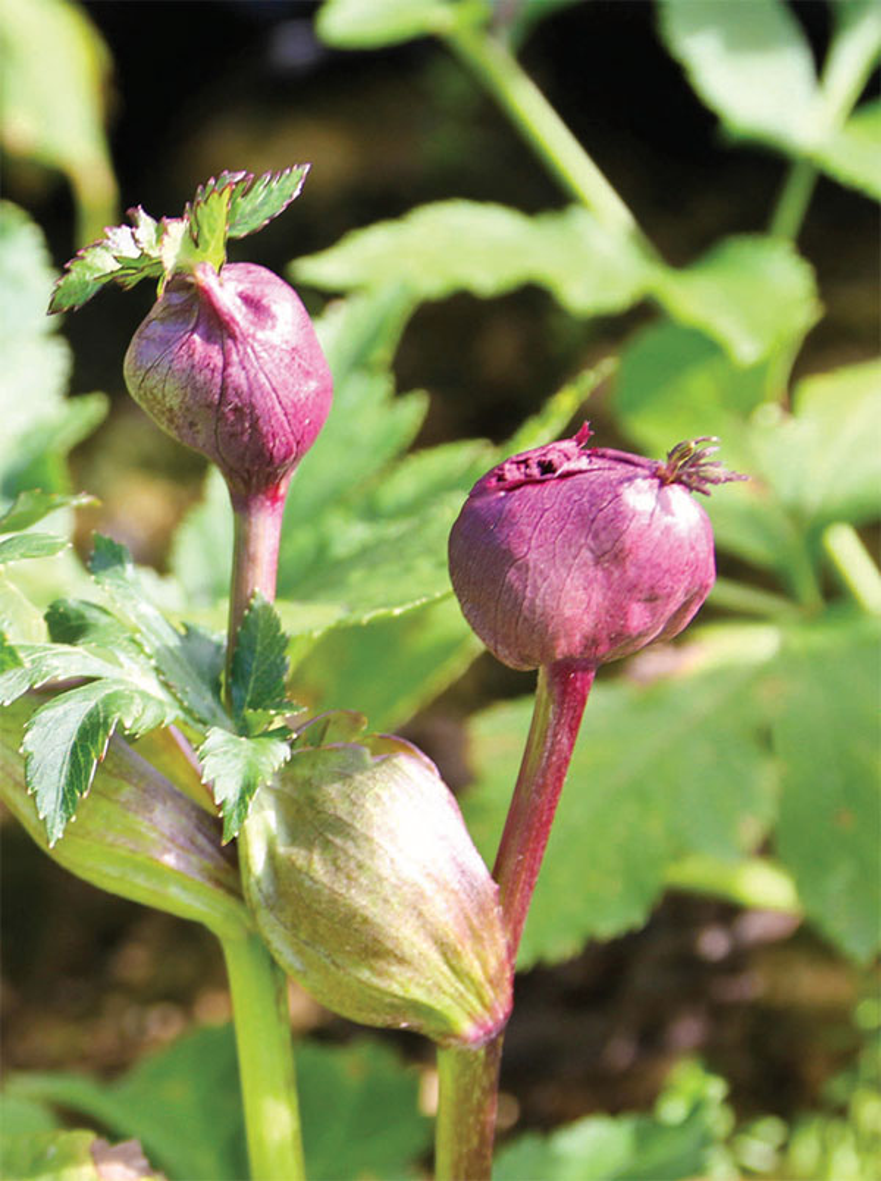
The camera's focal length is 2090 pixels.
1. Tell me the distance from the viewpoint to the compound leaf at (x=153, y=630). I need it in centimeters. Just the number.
32.6
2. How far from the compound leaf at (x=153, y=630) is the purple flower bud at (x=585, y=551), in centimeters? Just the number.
7.4
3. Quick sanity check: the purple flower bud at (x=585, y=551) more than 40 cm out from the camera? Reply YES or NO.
NO
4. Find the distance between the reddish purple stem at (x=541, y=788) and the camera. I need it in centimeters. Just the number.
31.8
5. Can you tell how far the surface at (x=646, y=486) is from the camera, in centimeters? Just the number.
29.3
